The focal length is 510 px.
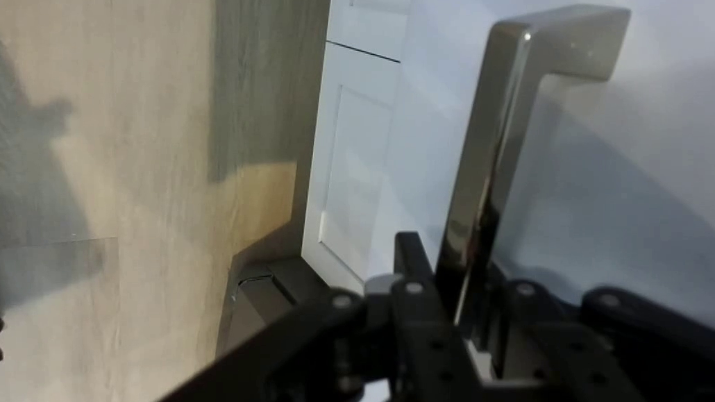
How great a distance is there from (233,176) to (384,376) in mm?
838

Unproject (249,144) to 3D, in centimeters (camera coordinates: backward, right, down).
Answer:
(-91.7, -19.5, -10.3)

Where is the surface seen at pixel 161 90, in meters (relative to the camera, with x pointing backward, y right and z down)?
(-0.800, -0.310, -0.175)

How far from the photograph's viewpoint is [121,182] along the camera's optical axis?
0.822 m

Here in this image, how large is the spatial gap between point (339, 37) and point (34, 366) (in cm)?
75.9

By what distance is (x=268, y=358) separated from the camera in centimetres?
9.8

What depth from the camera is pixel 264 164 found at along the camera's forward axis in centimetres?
94.8

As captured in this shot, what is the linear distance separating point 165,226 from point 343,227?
328mm

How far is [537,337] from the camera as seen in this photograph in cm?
10.1

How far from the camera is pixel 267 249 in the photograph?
1027mm

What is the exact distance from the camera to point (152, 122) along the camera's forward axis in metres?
0.812

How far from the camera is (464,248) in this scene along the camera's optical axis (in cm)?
13.6

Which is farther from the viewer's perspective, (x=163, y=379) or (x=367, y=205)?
(x=163, y=379)

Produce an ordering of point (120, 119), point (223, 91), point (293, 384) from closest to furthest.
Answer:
point (293, 384), point (120, 119), point (223, 91)

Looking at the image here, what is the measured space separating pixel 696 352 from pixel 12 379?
1.032 metres

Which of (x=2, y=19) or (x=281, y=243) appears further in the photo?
(x=281, y=243)

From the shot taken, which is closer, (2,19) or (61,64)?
(2,19)

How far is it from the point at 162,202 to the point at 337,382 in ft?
2.694

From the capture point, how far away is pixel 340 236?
0.820 metres

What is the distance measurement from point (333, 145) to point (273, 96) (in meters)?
0.174

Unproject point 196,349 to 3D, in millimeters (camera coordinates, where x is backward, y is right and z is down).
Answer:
(-1029, -330, 305)

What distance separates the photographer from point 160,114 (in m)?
0.813

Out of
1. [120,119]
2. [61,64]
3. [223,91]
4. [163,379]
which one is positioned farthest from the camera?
[163,379]
